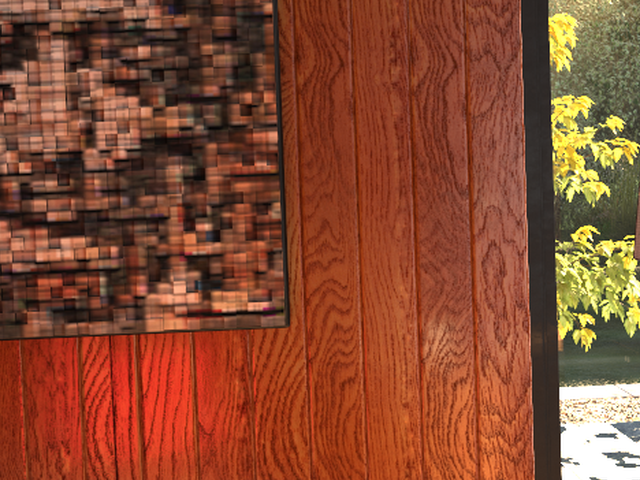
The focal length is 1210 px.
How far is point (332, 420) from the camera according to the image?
2568 millimetres

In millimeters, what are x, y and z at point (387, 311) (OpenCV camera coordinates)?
(142, 150, 2560)

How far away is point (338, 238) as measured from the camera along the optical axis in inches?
100

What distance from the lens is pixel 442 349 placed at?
8.44ft

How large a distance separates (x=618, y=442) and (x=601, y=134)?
679 millimetres

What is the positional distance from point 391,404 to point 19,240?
0.84m

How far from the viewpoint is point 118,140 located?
244 cm

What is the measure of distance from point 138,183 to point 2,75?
35cm

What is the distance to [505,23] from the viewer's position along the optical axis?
2536 millimetres

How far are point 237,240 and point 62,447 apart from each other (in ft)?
1.89

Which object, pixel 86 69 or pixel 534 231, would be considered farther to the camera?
pixel 534 231

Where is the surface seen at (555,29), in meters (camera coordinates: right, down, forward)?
(0.51, -0.46, 2.63)

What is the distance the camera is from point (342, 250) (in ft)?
8.35

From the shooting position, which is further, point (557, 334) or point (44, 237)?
point (557, 334)

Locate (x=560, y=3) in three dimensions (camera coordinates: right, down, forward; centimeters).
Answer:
(52, -51, 262)

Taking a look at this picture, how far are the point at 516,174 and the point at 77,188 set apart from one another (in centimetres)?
91

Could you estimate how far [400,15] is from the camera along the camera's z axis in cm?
252

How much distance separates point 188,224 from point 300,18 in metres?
0.49

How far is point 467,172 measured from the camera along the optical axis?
255 cm

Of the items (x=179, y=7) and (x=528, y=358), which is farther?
(x=528, y=358)

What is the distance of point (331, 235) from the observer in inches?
100
